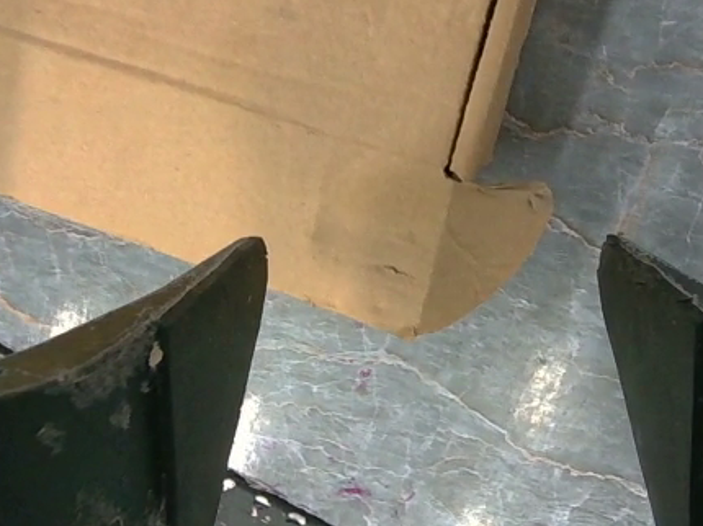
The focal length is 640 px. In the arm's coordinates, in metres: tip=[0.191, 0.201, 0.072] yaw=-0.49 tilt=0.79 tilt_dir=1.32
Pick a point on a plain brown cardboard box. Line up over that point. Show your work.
Plain brown cardboard box: pixel (226, 12)
Going straight down, the gripper lands at: (441, 245)
Gap right in the image ≈ -0.053 m
Gap up in the image ≈ 0.058 m
Image right, in the arm's axes = (cos(yaw), sin(yaw)) = (cos(-0.49), sin(-0.49)) = (0.882, -0.471)
Image up, in the arm's axes = (-sin(yaw), cos(yaw)) = (0.471, 0.882)
Move = gap right · image right + gap up · image up = -0.053 · (0.882, -0.471) + 0.058 · (0.471, 0.882) = (-0.019, 0.076) m
New position = tip + move = (0.191, 0.201) + (-0.019, 0.076) = (0.172, 0.277) m
Length of the move = √((-0.019)² + 0.076²) = 0.078 m
Lined up to begin with (within 0.02 m)? 0.078 ≥ 0.02, so no
